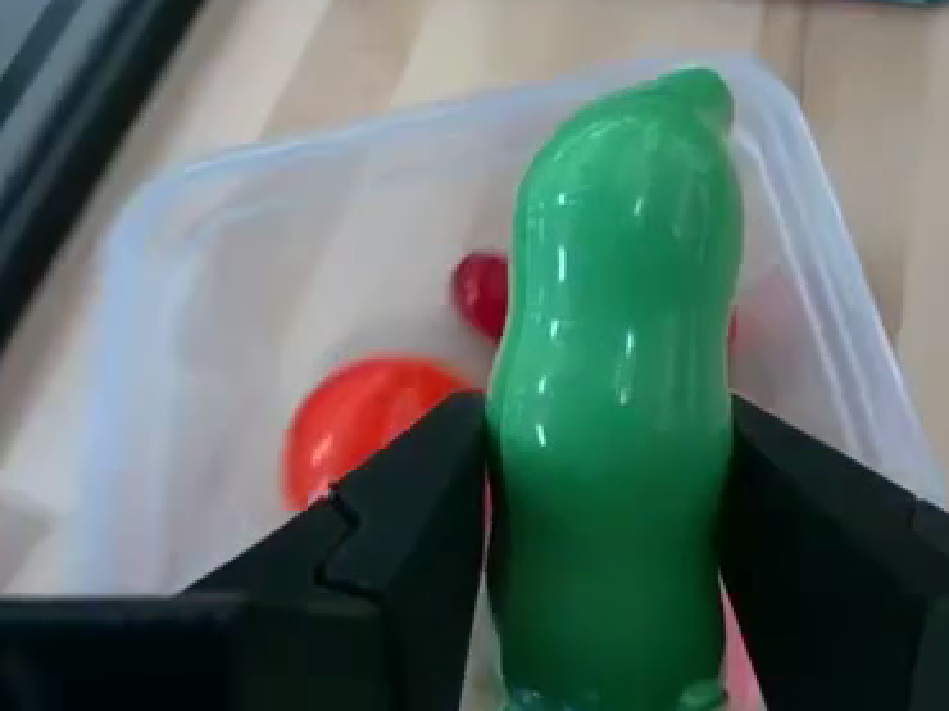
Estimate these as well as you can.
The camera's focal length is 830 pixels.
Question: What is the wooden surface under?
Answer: The clear plastic container.

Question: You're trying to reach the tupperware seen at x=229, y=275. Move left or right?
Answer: Left, I think.

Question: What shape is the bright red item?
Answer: It looks rounded, though part of it is hidden.

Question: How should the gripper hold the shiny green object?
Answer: Keep a gentle but steady grip on its sides, since its glossy surface may be slippery.

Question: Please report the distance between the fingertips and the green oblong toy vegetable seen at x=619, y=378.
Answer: About 2.4 cm from the green oblong toy vegetable seen at x=619, y=378.

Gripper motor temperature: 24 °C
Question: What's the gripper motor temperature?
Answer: The gripper motor temperature is 24 °C.

